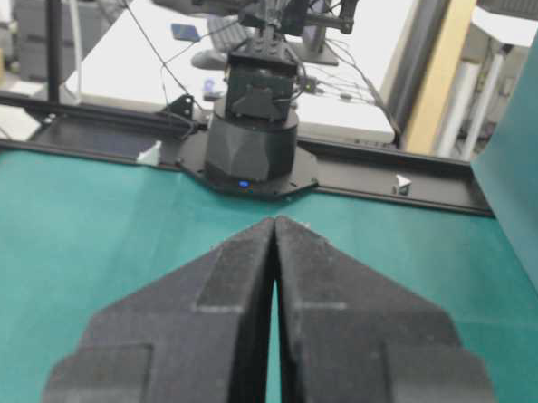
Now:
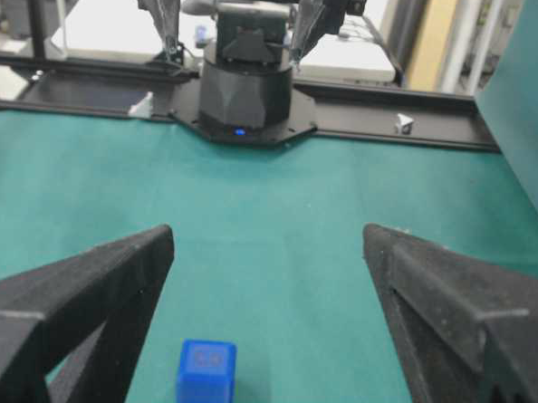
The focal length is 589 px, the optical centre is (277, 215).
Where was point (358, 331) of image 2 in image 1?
hidden
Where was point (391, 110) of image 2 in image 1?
[390, 171]
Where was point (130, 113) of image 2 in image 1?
[139, 160]
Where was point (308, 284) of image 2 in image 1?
hidden
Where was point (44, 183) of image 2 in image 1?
[52, 223]
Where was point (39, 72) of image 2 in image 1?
[52, 116]
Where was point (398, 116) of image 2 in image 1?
[397, 177]
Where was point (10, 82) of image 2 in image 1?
[23, 124]
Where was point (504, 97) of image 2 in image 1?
[499, 164]
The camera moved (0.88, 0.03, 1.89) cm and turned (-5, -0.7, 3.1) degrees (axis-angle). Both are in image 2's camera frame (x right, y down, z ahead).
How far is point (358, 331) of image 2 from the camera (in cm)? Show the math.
Same point in image 1: hidden, so can't triangulate
Depth ≈ 51.2 cm
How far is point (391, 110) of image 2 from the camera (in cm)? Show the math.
Same point in image 1: (390, 171)
Lens distortion: small
Without the rotation = (390, 171) rotated by (5, 0.7, -3.1) degrees = (395, 112)
Shift in x = 395 - 391 = 4 px, too small to triangulate
Depth ≈ 83.6 cm
